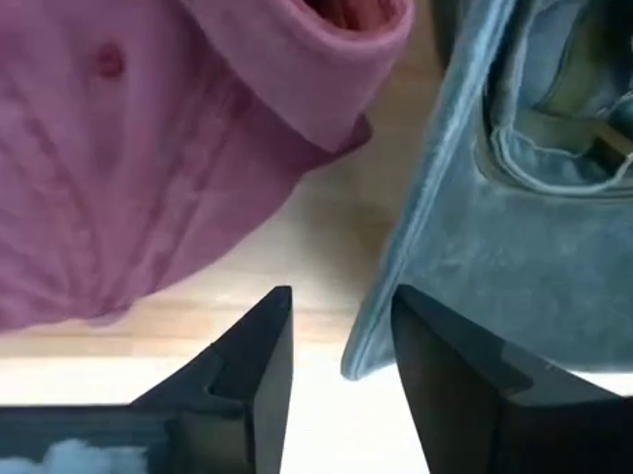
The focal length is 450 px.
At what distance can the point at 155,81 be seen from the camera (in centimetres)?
12.6

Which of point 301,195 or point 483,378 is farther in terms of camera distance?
point 301,195

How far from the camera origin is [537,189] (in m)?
0.15

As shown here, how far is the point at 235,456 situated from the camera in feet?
0.16

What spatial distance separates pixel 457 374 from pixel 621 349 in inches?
5.35

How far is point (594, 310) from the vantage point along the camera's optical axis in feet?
0.56

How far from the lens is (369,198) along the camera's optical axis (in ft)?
0.50

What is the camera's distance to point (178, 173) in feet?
0.45

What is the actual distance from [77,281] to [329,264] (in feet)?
0.28

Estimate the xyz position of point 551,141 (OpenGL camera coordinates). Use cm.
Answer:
(8.1, 3.3, -15.5)

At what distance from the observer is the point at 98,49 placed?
0.394ft

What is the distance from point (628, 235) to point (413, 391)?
0.12m

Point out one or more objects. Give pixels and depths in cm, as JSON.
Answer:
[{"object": "maroon hat", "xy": [74, 150], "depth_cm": 13.1}]

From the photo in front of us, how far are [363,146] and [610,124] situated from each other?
3.43 inches

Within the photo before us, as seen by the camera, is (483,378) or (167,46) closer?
(483,378)

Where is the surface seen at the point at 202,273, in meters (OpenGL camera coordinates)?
(-0.039, -0.012, -0.154)

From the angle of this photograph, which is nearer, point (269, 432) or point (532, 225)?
point (269, 432)

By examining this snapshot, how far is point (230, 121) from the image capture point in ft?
0.44
